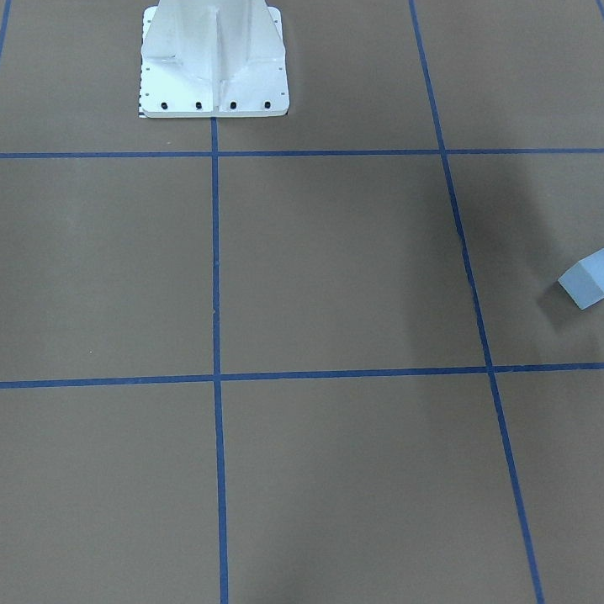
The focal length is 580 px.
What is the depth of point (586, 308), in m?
0.905
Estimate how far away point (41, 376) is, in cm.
82.0
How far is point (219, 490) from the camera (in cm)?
77.3
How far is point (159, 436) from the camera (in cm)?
79.9
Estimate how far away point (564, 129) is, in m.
1.064
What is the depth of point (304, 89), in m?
1.066
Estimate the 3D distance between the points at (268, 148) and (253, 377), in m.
0.414
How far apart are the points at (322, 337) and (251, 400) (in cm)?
14.6
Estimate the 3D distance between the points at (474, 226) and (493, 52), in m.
0.406
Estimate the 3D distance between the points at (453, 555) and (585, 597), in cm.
17.2
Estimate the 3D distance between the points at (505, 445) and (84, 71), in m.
0.943
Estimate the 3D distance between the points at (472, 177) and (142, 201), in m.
0.567
